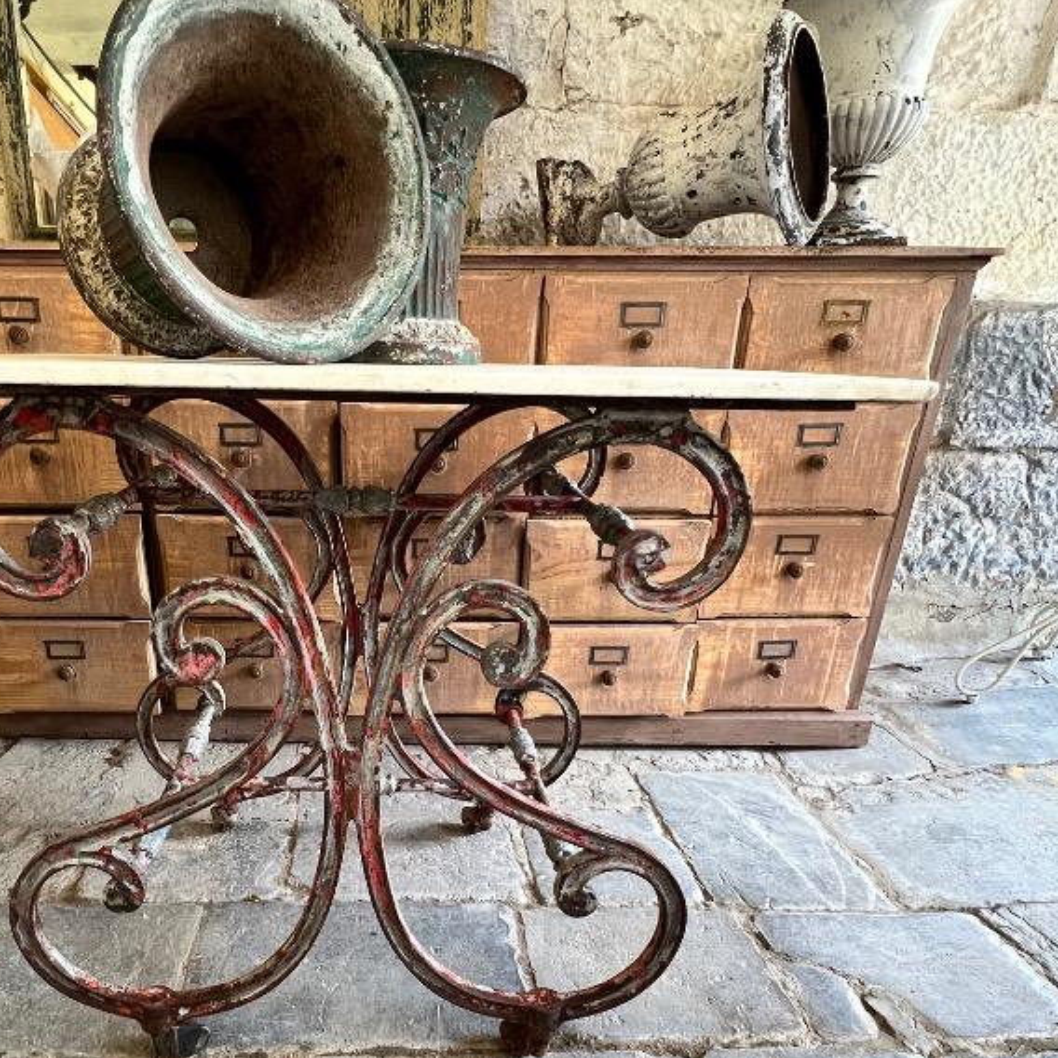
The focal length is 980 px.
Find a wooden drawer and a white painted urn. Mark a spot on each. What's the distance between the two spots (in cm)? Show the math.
Wooden drawer: pixel (844, 323), depth ≈ 117.5 cm
White painted urn: pixel (881, 53), depth ≈ 114.4 cm
Difference in the image plane ≈ 30.6 cm
Depth difference = 117.5 - 114.4 = 3.1 cm
Total distance = sqrt(difference in the image plane^2 + depth difference^2) = sqrt(30.6^2 + 3.1^2) = 30.8 cm
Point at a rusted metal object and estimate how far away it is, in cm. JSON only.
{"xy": [323, 684], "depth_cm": 75.9}
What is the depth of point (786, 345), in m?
1.180
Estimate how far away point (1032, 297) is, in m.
1.523
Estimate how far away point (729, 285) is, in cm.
115.2
